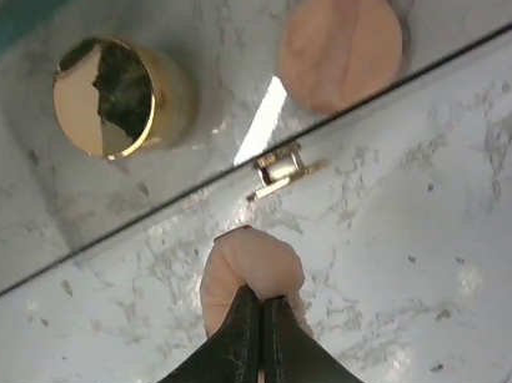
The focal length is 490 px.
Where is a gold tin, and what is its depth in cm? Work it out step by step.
Location: (124, 99)
Edge pixels: (54, 98), (194, 98)
Apparent span = 194 − 54 = 140 px
True span ≈ 6.7 cm
Distance from the camera = focal length × true span / apparent span = 490 × 6.7 / 140 = 23.4 cm
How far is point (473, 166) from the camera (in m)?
0.233
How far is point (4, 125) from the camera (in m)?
0.308
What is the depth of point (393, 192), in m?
0.246
